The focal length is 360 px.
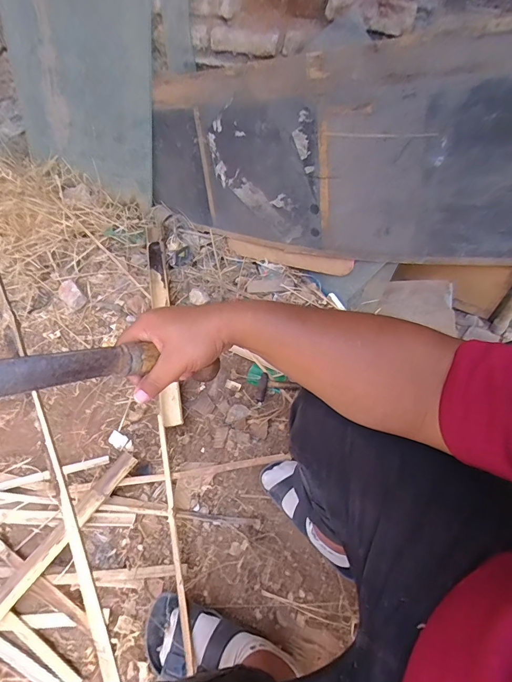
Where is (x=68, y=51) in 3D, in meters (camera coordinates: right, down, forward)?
(-0.666, -1.030, 1.263)

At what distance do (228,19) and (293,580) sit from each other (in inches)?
52.58

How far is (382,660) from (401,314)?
83.5 cm

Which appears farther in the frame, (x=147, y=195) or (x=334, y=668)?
(x=147, y=195)

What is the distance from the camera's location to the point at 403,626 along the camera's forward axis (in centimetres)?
33.4

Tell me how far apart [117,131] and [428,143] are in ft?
3.640

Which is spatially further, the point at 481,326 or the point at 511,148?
the point at 481,326

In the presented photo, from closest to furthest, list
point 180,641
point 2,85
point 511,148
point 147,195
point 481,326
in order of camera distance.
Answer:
1. point 180,641
2. point 511,148
3. point 481,326
4. point 147,195
5. point 2,85

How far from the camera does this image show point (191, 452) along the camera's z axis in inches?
33.07

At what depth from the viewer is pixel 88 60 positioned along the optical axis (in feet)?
4.092

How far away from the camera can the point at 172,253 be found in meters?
1.184

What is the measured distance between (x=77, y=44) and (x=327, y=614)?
70.74 inches

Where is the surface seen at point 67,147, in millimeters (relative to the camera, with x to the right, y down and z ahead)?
(-783, -800, 1473)

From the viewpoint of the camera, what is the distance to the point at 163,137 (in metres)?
1.203

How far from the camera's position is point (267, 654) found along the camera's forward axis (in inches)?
21.71

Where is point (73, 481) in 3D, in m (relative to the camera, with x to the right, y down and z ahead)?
(-0.421, 0.323, 0.820)

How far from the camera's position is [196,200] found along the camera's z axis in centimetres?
122.2

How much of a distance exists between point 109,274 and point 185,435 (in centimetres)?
65.6

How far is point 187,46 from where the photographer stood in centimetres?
102.7

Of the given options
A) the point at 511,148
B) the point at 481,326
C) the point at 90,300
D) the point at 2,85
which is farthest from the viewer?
the point at 2,85

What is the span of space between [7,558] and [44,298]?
790 millimetres

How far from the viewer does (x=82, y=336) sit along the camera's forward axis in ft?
3.547

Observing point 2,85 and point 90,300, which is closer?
point 90,300
